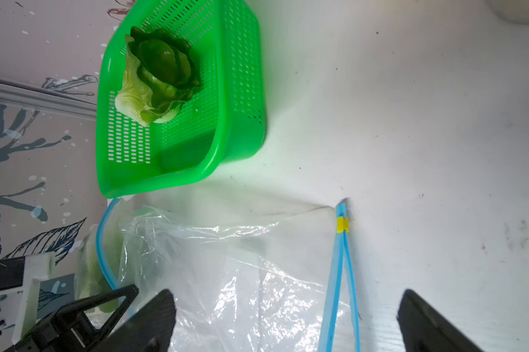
* **gripper approach offset of the green basket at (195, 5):** 327 mm
* **vertical gripper jog to the green basket in wrist frame:** 143 mm up
* **TCP lateral offset to the green basket:** 133 mm to the left
